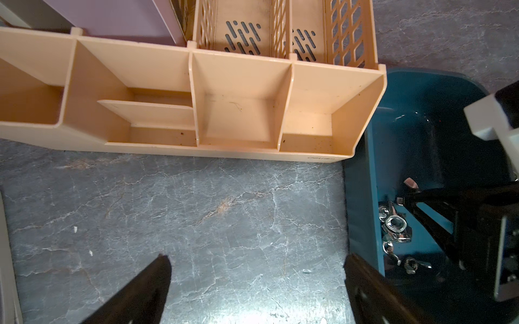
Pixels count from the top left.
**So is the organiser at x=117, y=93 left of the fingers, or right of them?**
Left

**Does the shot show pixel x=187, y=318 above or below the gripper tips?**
Below

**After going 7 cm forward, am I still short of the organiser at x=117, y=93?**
Yep

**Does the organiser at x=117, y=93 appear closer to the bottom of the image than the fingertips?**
Nope

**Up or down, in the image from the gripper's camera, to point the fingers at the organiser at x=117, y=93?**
Up

